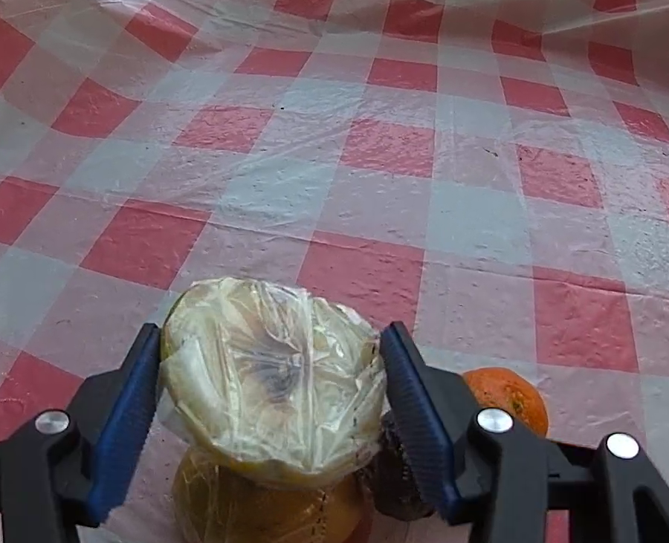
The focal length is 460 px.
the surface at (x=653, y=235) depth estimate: 23 centimeters
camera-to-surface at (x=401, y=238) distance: 23 centimeters
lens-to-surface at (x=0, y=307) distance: 19 centimeters
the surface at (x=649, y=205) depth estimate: 25 centimeters
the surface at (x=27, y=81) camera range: 28 centimeters
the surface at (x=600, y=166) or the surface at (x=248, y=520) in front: the surface at (x=248, y=520)
